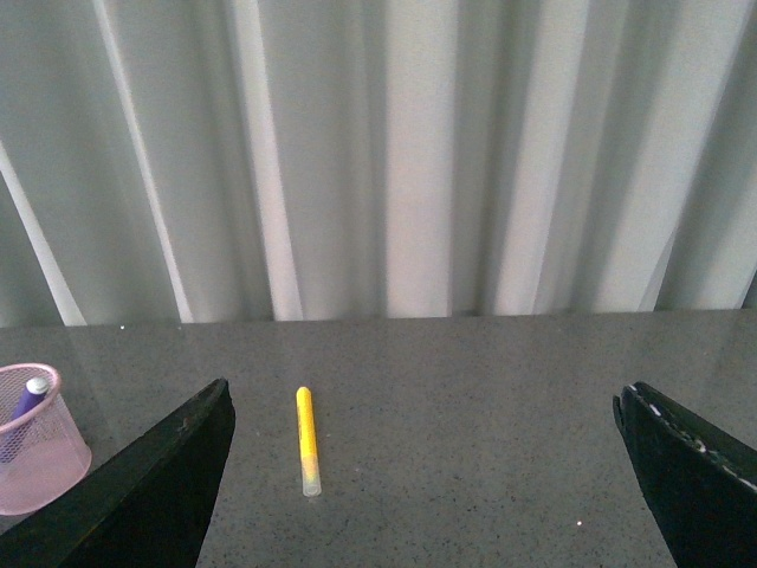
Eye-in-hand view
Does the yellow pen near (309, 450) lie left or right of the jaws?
left
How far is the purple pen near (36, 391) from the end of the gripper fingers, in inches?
approx. 17 inches
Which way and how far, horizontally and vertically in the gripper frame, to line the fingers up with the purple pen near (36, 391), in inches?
left: 12 inches; down: 8 inches
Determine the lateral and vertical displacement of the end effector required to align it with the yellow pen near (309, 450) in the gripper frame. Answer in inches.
left: 3 inches; down: 11 inches
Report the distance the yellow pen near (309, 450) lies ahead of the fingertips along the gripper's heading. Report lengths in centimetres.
approx. 24 centimetres
